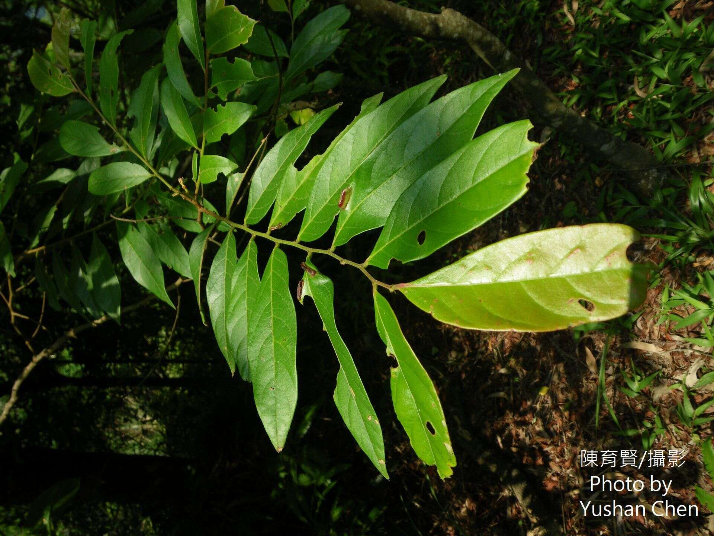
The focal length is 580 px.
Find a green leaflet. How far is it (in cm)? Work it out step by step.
Position in the image: (538, 281)
Edges: (410, 299), (647, 267)
Span in pixels = √((647 − 410)² + (299 − 267)²) = 239 px
Real span ≈ 11.0 cm
Distance from the camera = focal length × real span ÷ span in pixels = 580 × 11.0 ÷ 239 = 26.7 cm
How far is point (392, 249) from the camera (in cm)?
31.7
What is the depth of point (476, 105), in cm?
29.9
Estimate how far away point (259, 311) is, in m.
0.368
